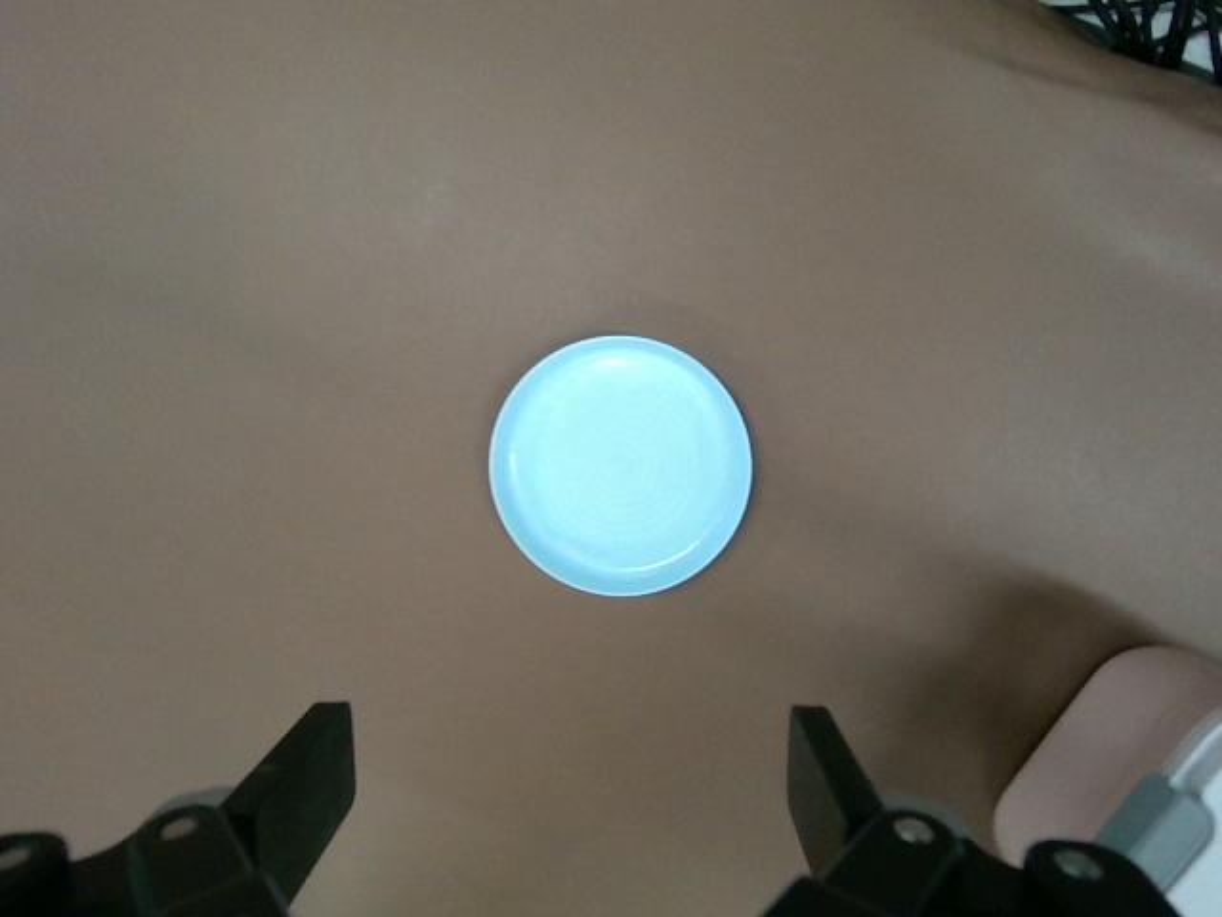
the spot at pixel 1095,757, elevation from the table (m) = 0.07
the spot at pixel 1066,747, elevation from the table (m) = 0.04
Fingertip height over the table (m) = 0.38
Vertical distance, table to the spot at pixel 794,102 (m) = 0.00
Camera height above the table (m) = 0.53
